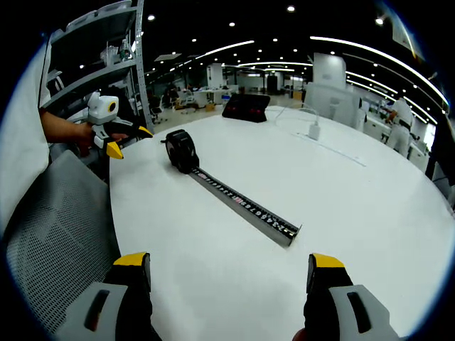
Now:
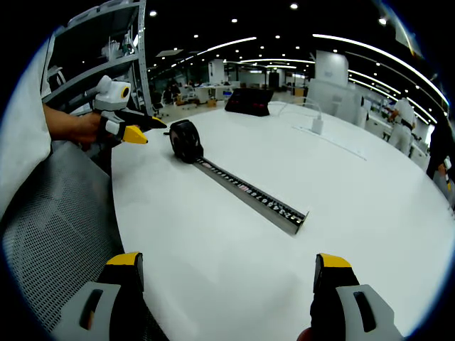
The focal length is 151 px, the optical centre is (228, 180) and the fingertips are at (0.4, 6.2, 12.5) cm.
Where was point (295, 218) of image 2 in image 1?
[288, 230]
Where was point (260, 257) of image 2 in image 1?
[253, 269]
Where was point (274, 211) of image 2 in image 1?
[268, 224]
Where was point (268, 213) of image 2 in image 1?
[261, 225]
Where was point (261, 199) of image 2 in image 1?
[255, 212]
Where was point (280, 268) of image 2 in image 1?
[273, 279]
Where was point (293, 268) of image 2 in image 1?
[286, 278]
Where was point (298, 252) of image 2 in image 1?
[291, 264]
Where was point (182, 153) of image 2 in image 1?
[178, 163]
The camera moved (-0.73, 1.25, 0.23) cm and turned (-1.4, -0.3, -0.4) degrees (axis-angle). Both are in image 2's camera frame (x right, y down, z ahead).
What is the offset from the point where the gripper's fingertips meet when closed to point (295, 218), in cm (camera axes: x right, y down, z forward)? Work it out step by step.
Match in image 1: (288, 230)
Lens distortion: small
With the camera's turn undone = (288, 230) rotated by (1.4, 0.3, 0.4) degrees = (288, 226)
Shift in y = 226 - 218 = 8 px, too small to triangulate
Depth ~ 17.1 cm
Right of the camera ~ 8.3 cm
Down from the camera ~ 4.7 cm
From the fingertips = (right, down, depth) - fingertips = (8.3, 4.7, 17.1) - (0.4, 6.2, 12.5) = (7.9, -1.5, 4.6) cm
Between the fingers? no
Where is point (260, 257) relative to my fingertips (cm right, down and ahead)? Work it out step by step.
Match in image 1: (253, 269)
Lens distortion: too large to triangulate
Depth ~ 14.9 cm
Right of the camera ~ 3.5 cm
Down from the camera ~ 8.6 cm
From the fingertips = (right, down, depth) - fingertips = (3.5, 8.6, 14.9) - (0.4, 6.2, 12.5) = (3.1, 2.4, 2.4) cm
Between the fingers? no
